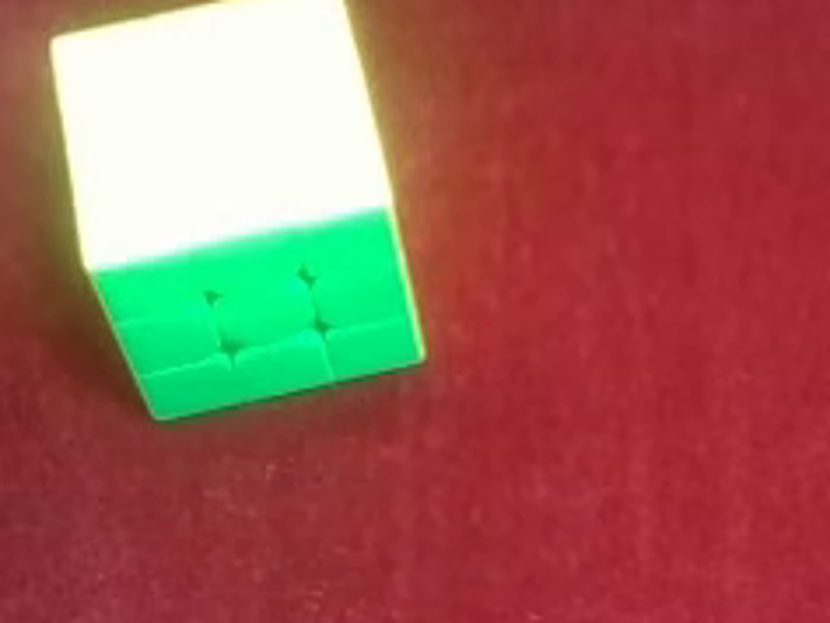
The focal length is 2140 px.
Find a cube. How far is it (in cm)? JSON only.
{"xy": [232, 194], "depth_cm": 38.2}
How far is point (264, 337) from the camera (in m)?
0.404
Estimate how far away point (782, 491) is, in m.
0.409
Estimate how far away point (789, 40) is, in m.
0.470
